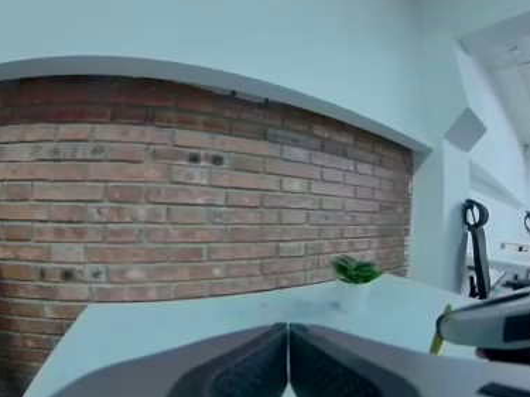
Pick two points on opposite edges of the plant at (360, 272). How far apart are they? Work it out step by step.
True span ≈ 13.5 cm
Endpoints: (333, 265), (378, 277)
Apparent span = √((378 - 333)² + (277 - 265)²) = 47 px
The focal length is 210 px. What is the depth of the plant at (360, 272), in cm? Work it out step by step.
Depth = focal length · true span / apparent span = 210 · 13.5 / 47 = 60.3 cm
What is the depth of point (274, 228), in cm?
73.6
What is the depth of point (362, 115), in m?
0.724
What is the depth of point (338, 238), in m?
0.870
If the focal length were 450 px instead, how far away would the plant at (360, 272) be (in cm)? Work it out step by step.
Depth = focal length · true span / apparent span = 450 · 13.5 / 47 = 129.3 cm
